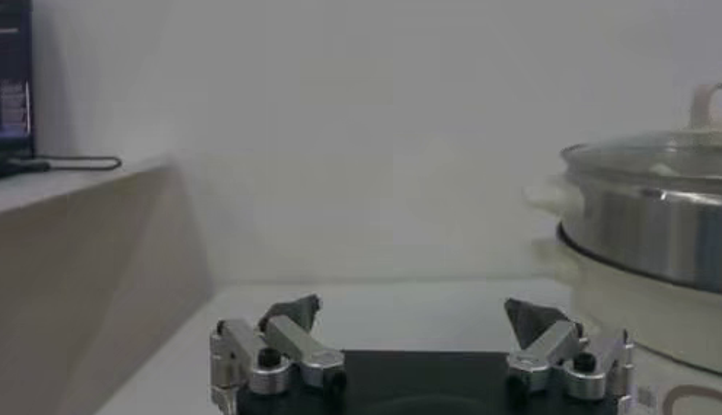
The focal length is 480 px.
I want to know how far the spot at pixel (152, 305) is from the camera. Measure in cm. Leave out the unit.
80.9
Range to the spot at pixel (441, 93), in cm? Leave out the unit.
69.3
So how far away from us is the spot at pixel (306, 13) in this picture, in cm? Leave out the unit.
69.5
